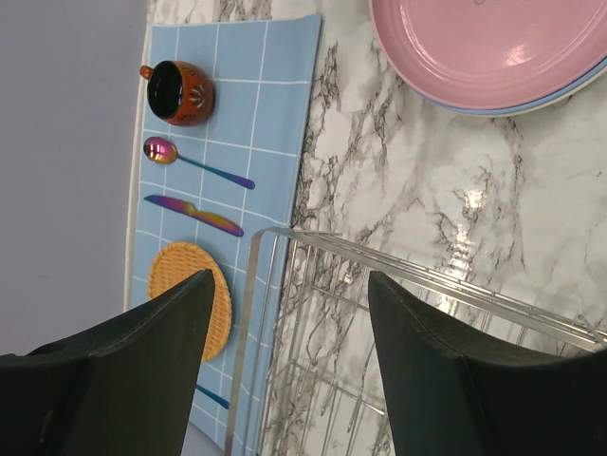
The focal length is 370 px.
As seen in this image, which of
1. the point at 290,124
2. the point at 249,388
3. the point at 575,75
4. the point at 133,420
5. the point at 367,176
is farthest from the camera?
the point at 249,388

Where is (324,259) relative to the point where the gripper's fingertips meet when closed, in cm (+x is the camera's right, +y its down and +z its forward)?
(2.9, 1.3, 29.0)

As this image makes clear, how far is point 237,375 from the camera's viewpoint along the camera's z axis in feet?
1.516

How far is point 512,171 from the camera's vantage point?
0.328 meters

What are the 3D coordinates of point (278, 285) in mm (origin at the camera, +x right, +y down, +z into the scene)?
(-35, 67, 473)

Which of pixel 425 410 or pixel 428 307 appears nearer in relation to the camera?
pixel 425 410

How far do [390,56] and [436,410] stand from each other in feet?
1.080

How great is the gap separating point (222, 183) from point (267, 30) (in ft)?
0.660

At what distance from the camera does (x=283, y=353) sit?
19.12 inches

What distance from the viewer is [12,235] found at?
20.10 inches

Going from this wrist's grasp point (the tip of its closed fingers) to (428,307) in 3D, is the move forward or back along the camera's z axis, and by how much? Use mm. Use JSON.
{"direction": "back", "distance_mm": 45}

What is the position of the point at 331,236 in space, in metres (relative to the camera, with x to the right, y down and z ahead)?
(0.029, 0.004, 0.429)

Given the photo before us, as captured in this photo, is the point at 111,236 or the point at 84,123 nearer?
the point at 84,123

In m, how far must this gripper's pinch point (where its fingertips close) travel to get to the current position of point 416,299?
0.055

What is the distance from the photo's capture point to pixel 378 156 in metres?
0.392

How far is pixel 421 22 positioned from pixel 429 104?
0.073 meters

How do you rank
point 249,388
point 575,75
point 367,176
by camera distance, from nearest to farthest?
point 575,75, point 367,176, point 249,388

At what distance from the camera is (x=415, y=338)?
3.45 inches

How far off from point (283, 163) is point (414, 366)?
1.262 ft

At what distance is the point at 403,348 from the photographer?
0.099 m

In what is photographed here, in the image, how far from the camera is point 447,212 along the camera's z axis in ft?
1.183

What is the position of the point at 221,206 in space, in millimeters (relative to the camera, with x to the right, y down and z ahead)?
(-118, -36, 518)

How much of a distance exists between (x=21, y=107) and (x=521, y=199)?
594 mm

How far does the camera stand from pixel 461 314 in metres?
0.363

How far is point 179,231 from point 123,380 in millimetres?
517

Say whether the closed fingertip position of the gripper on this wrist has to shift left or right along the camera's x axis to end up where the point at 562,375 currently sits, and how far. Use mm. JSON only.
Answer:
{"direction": "right", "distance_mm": 36}

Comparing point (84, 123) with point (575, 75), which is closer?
point (575, 75)
